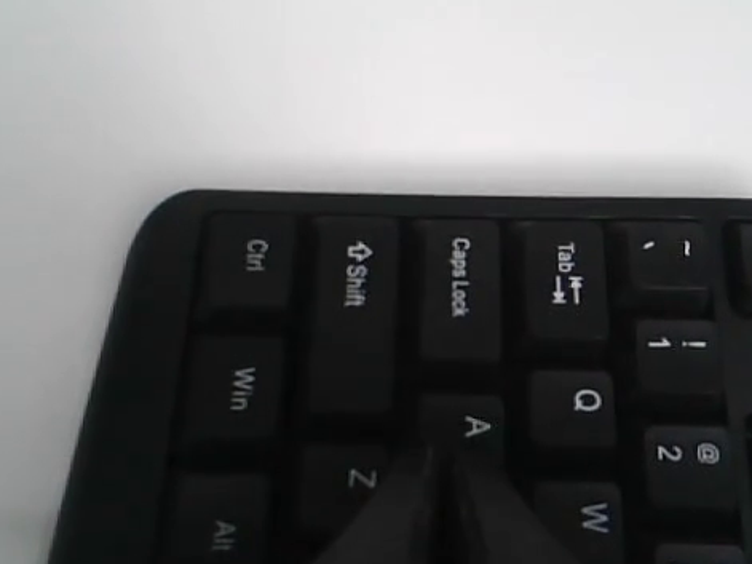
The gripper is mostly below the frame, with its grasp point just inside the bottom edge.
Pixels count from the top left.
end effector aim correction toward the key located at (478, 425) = 1 centimeter right and 1 centimeter up
